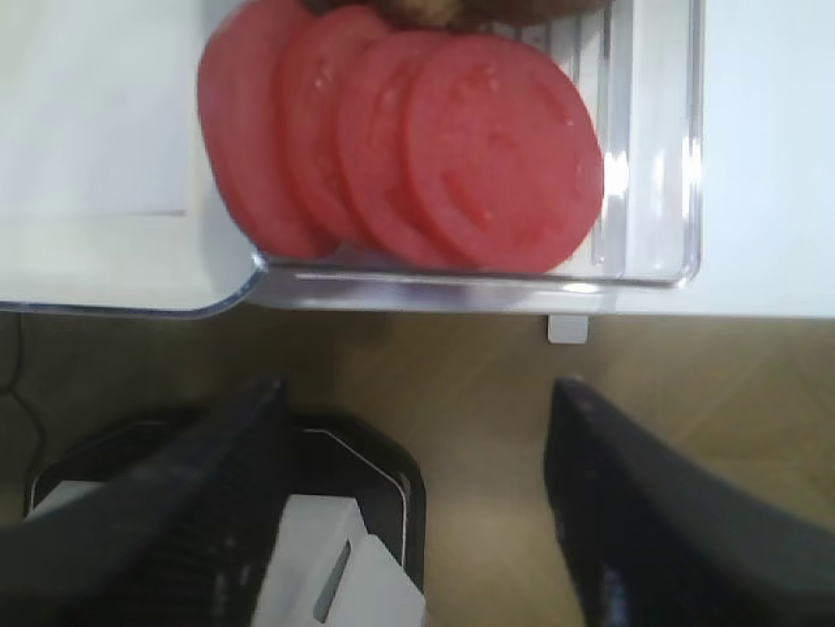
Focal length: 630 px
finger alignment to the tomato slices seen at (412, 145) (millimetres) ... 1 left and 40 up
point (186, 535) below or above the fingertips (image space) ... below
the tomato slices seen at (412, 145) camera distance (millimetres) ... 188
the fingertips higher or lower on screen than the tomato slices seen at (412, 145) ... lower
